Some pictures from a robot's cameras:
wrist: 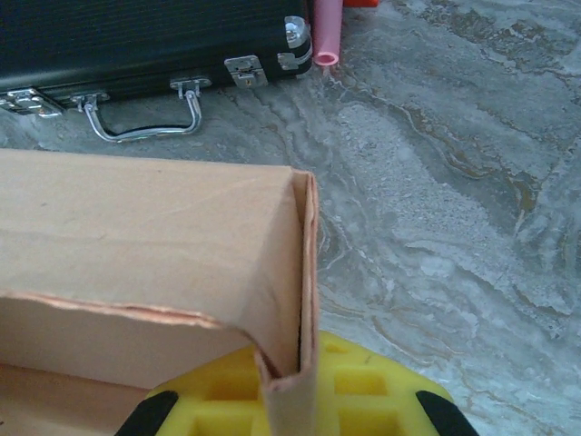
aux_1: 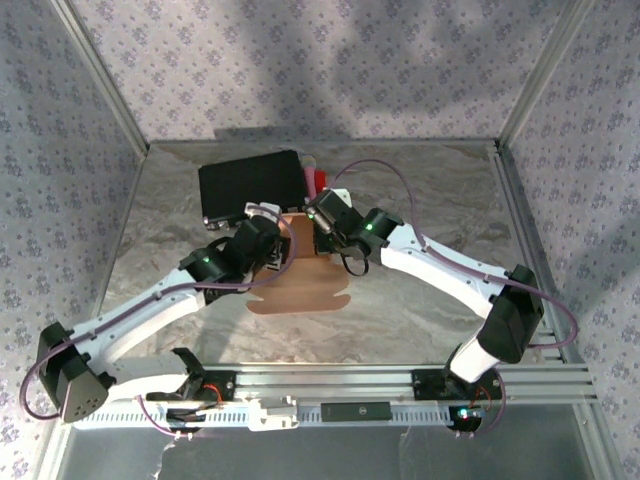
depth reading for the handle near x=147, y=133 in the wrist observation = 318 mm.
